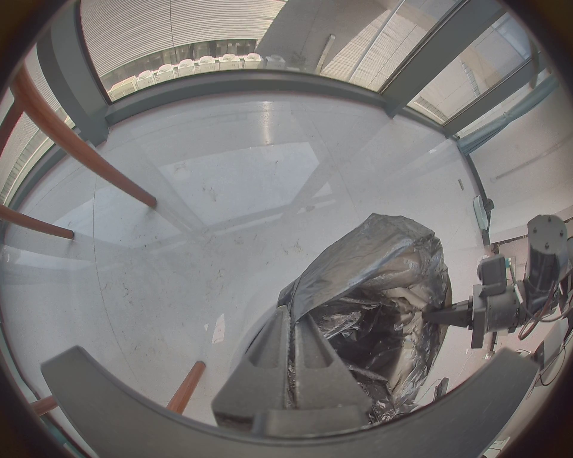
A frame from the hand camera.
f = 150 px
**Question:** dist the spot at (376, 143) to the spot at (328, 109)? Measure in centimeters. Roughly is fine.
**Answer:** 27cm

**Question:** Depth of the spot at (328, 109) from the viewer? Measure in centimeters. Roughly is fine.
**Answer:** 55cm

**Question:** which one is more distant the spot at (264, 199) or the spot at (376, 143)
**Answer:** The spot at (376, 143)

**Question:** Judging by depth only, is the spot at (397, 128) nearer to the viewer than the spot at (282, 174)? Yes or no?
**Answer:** No

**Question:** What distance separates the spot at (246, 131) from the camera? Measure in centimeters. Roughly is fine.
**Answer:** 42cm

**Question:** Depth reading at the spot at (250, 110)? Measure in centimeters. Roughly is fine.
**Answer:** 44cm

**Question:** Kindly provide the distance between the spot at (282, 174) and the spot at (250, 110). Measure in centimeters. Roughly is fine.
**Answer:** 28cm

